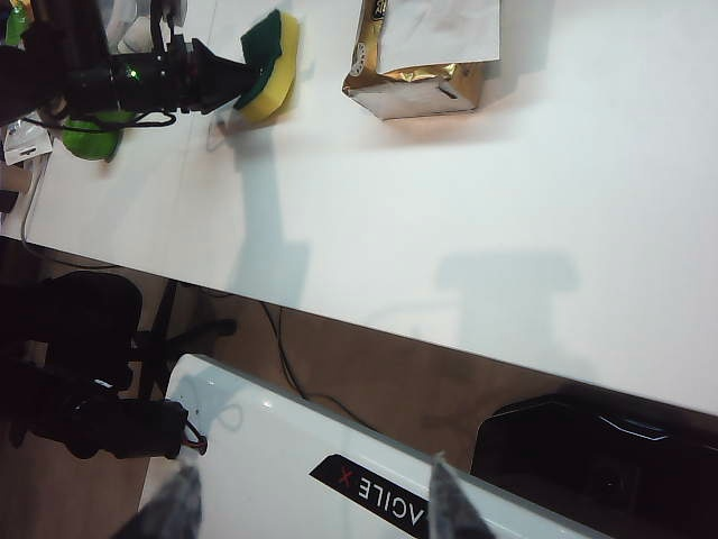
What distance is there between the spot at pixel (579, 358) and the spot at pixel (346, 308)? Answer in centimetres. A rough figure will do. ~20 cm
How far is the spot at pixel (313, 273) located from the spot at pixel (690, 37)? Answer in centimetres. A rough figure will do. About 33 cm, straight-line.
Of the spot at pixel (154, 429) and the spot at pixel (579, 358), which sits deeper in the scene? I'd go with the spot at pixel (154, 429).
Guess how far the spot at pixel (346, 308) is from the lens. Answer in centimetres. A rough figure will do. Maybe 44 cm.
